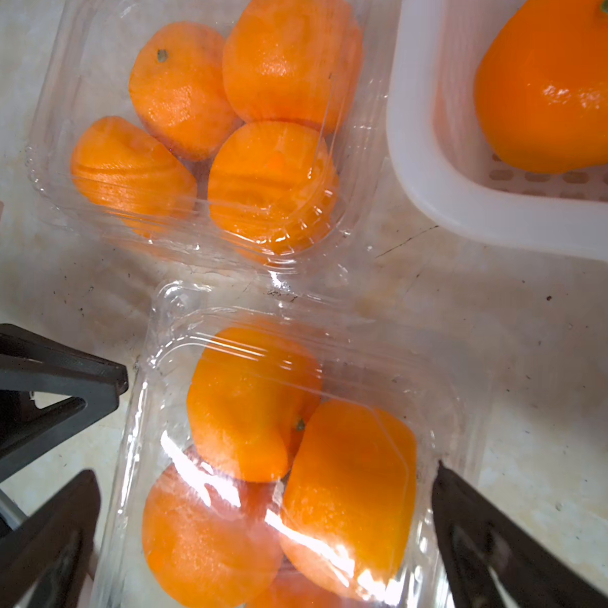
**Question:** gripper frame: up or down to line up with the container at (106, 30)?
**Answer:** up

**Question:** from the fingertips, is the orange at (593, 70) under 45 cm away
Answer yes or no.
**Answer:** yes

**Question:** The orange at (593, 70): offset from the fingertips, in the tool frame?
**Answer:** right 12.6 cm, up 10.3 cm, forward 9.1 cm

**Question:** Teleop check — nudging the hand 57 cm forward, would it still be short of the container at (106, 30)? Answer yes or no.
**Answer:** no

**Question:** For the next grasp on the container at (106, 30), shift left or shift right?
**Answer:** left

